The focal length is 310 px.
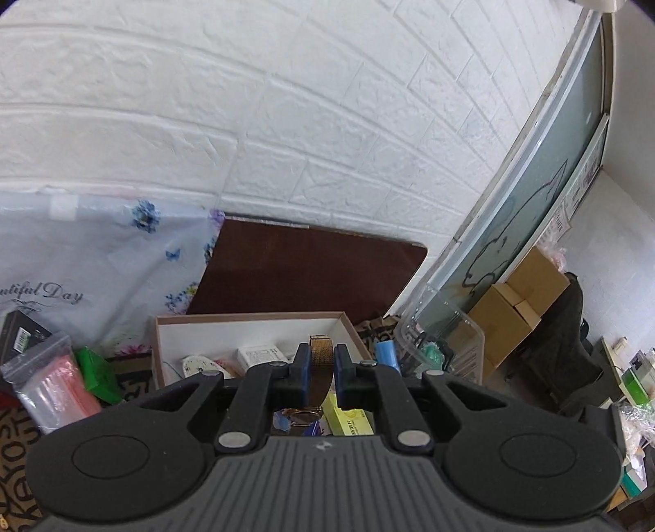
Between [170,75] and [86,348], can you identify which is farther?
[86,348]

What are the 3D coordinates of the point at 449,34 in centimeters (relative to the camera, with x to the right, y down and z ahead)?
(19.1, -36.9, 32.0)

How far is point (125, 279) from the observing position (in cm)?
29.4

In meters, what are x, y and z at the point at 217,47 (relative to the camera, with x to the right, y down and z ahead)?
(-0.101, -0.218, 0.214)

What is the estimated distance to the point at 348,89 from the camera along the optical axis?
325mm

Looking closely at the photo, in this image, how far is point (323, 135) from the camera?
0.359 metres

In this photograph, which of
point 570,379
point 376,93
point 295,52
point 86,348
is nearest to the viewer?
point 295,52

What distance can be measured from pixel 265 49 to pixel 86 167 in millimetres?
213

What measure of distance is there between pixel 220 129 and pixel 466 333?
2.418 feet

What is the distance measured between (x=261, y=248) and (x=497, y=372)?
199.7 centimetres

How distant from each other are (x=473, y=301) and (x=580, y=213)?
4.804ft

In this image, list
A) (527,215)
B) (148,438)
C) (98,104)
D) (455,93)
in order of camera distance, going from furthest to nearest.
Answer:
(527,215), (455,93), (98,104), (148,438)

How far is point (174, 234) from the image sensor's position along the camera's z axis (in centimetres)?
29.9

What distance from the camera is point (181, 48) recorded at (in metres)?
0.196

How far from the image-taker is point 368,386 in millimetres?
94

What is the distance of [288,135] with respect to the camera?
1.093 feet

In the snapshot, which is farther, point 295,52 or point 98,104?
point 295,52

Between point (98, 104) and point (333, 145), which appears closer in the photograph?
point (98, 104)

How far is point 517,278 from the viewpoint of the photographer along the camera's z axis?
1.465 metres

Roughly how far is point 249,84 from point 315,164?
0.149m

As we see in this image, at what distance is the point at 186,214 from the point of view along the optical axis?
29.6 centimetres

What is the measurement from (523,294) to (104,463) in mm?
1818

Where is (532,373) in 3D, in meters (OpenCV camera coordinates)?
(1.536, 0.703, 1.764)
